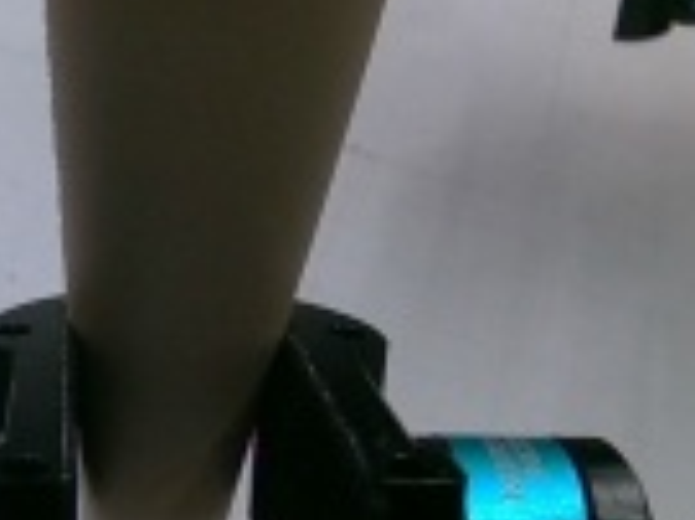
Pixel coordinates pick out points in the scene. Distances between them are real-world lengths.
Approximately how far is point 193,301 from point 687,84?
516 mm

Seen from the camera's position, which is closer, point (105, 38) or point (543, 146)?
point (105, 38)

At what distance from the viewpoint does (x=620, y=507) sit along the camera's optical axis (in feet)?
0.262

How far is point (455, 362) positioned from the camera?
1.380 feet

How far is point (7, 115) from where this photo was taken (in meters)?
0.452

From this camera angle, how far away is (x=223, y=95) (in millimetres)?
72

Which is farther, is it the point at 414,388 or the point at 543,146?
the point at 543,146

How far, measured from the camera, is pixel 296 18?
0.227ft

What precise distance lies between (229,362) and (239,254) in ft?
0.039

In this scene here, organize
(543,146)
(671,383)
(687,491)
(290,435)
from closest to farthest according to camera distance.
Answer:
(290,435), (687,491), (671,383), (543,146)

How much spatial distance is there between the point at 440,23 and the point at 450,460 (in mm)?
500

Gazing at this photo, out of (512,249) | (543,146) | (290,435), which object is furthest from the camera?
(543,146)

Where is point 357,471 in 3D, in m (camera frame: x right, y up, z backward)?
(0.000, -0.014, -0.076)

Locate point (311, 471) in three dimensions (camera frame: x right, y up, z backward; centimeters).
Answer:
(-0.3, -1.6, -8.5)

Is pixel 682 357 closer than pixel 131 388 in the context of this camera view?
No

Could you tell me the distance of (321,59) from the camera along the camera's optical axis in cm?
7.3

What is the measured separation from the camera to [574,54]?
0.567 m

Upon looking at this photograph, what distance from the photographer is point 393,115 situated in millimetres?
508

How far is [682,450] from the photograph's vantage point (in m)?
0.418

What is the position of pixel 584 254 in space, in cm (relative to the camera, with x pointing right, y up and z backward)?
(8.8, 0.1, -47.5)

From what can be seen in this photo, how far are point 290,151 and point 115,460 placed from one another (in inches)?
1.48

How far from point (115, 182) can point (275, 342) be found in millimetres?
23

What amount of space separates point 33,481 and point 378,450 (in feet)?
0.077
